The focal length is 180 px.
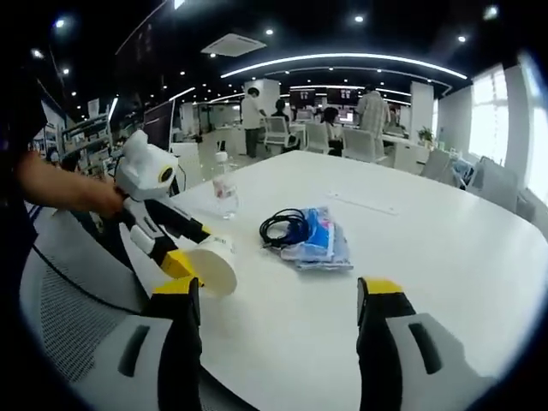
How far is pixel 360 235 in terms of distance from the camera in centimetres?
40.6

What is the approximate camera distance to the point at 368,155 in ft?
6.174

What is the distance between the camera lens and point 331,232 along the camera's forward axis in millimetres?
367

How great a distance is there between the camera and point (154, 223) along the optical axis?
0.172 metres

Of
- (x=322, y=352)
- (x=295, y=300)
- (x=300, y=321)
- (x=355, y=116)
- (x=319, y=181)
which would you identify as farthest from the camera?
(x=355, y=116)

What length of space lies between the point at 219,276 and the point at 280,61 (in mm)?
5155

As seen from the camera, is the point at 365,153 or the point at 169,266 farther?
the point at 365,153

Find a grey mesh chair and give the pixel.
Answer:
(77,325)

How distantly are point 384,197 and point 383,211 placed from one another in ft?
0.381

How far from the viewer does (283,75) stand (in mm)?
5198

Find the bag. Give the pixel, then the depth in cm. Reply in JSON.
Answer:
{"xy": [321, 240], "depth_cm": 33.6}

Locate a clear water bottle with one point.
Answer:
[225, 193]

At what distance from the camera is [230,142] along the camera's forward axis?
15.726ft

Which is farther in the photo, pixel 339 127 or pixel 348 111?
pixel 348 111

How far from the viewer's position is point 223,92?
5.307 metres

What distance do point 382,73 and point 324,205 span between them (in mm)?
5971

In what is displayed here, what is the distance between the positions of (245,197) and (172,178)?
38.4 cm

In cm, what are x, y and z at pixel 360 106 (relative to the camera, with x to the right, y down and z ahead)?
(127.1, -146.0, 227.4)

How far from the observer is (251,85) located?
16.973ft

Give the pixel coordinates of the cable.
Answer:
[284,227]

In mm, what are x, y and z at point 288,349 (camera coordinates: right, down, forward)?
(15, 200, 184)
